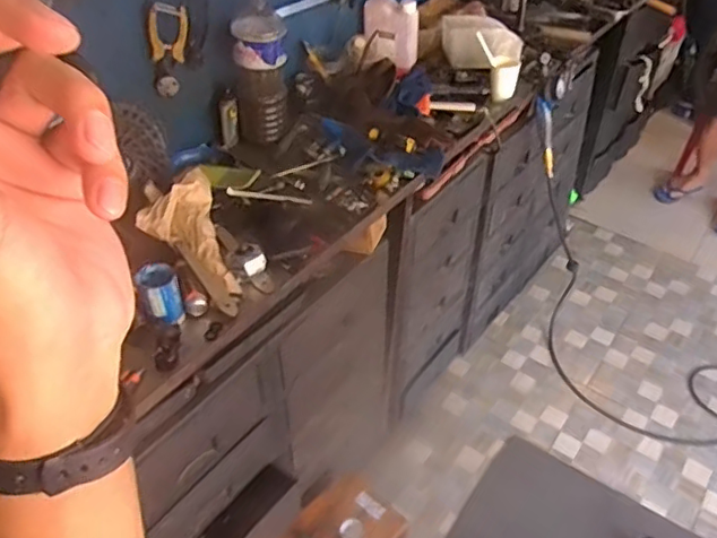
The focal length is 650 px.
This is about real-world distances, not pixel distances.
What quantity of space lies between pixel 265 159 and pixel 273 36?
25.8cm

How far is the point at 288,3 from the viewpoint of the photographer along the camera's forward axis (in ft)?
4.523

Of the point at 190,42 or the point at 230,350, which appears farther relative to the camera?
the point at 190,42

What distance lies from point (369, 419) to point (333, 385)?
1.153 feet

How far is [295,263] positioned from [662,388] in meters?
1.500

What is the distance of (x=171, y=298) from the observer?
3.264ft

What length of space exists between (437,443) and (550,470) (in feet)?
1.112

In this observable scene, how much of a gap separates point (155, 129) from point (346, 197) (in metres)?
0.372

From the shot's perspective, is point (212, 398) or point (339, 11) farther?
point (339, 11)

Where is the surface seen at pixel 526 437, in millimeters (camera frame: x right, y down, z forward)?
(492, 493, 1890)

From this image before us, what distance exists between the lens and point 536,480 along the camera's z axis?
181.0 cm

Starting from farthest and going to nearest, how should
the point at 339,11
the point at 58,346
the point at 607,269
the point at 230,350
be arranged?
the point at 607,269 → the point at 339,11 → the point at 230,350 → the point at 58,346

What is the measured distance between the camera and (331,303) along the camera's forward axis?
137.5 centimetres

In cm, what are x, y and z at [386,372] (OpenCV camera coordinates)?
(7.5, 27.3, 172.3)

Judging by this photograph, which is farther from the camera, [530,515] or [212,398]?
[530,515]

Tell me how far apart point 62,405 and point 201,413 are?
85.9 cm

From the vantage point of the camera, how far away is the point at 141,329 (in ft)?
3.202

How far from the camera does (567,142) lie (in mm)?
2179

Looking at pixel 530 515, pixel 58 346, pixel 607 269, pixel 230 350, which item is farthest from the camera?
pixel 607 269

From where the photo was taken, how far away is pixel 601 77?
7.528 feet

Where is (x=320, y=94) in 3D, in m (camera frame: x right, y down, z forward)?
(-0.086, -0.402, 1.500)

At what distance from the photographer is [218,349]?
100.6cm

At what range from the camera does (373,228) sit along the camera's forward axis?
4.205 feet
